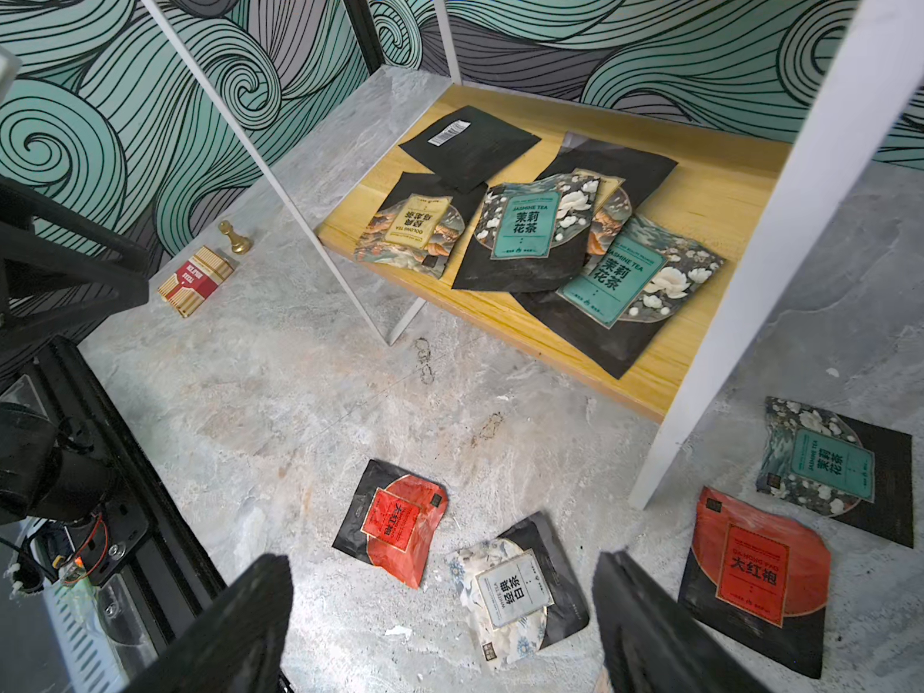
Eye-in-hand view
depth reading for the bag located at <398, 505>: 14 inches
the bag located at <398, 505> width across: 3 inches
